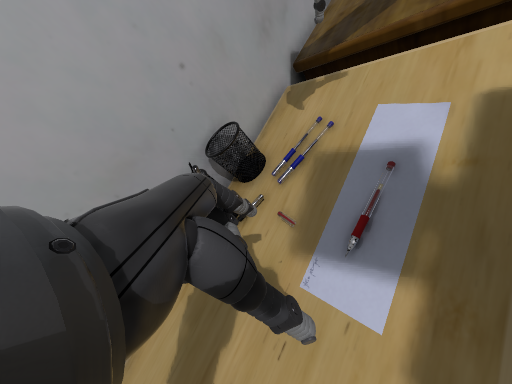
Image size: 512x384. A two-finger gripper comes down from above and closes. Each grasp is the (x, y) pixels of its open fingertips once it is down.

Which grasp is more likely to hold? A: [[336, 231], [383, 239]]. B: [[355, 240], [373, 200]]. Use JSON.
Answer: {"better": "A", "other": "too_narrow"}

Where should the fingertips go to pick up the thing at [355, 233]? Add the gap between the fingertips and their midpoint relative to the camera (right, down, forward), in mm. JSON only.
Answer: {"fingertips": [[350, 217], [378, 226]], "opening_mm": 34, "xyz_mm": [135, 37, 252]}

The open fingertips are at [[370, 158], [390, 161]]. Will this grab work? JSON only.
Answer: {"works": false, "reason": "misses"}

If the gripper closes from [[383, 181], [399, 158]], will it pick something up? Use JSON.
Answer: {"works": true}

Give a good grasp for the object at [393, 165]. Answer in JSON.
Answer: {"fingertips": [[377, 168], [403, 172]]}

